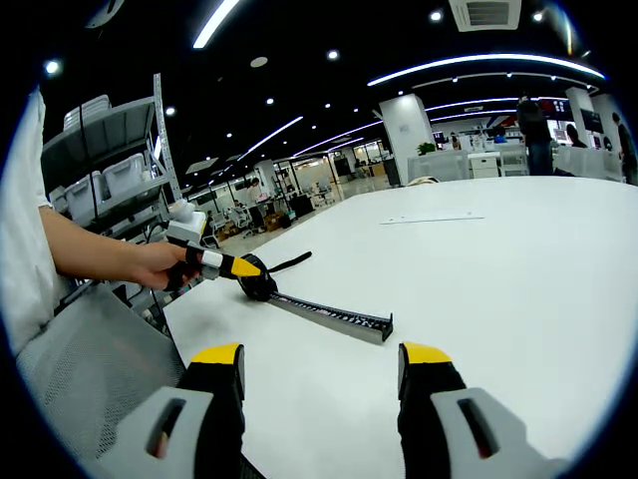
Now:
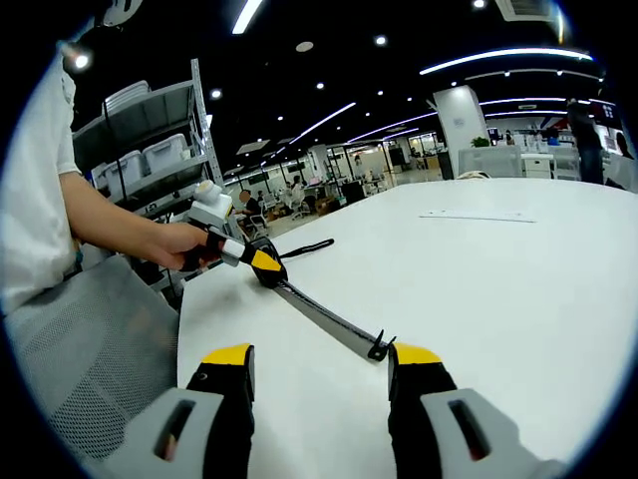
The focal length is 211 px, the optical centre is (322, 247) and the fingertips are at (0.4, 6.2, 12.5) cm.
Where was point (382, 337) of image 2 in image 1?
[392, 320]
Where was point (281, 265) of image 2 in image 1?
[264, 273]
